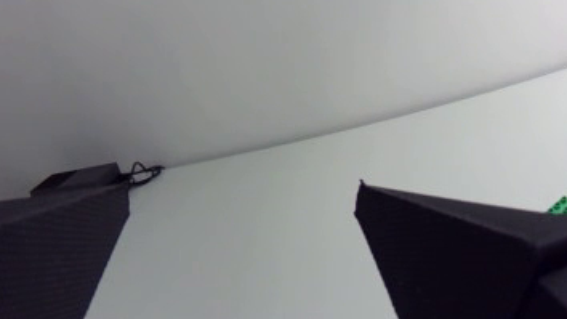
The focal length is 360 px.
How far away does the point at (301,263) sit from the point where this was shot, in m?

0.46 m

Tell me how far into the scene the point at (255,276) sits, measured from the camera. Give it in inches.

18 in

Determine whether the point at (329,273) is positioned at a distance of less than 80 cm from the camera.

yep

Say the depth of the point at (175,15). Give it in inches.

29 in

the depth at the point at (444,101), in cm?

81 cm

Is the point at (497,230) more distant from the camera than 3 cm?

yep

